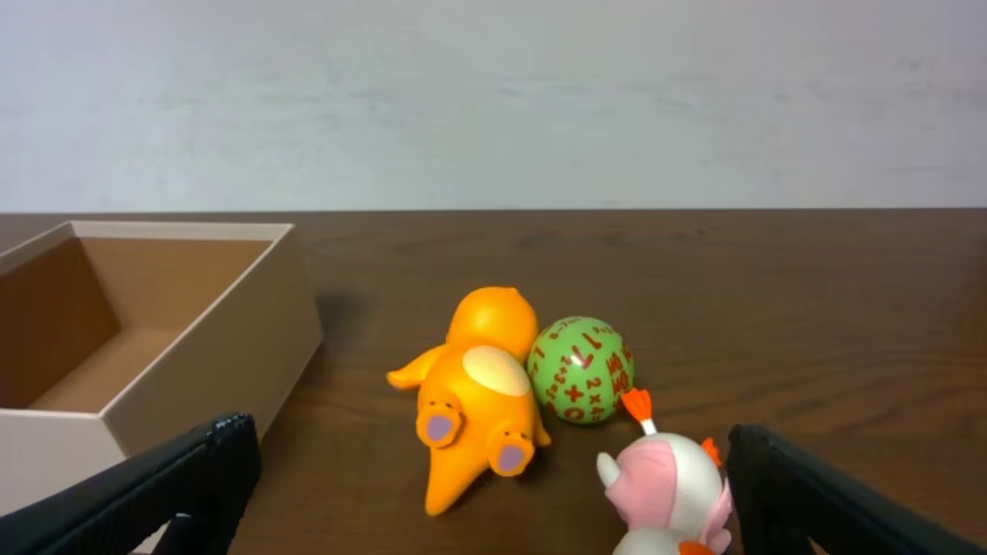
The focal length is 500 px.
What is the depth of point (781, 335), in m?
0.387
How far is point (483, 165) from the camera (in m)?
0.600
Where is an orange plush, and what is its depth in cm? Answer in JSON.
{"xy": [480, 396], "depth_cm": 24.4}
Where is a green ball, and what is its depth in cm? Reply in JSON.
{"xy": [582, 370], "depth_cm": 28.1}
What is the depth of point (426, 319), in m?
0.423
